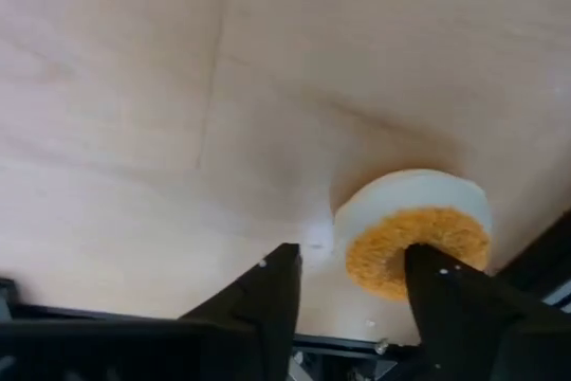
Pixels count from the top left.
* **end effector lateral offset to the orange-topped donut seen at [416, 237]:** Right 1.7 centimeters
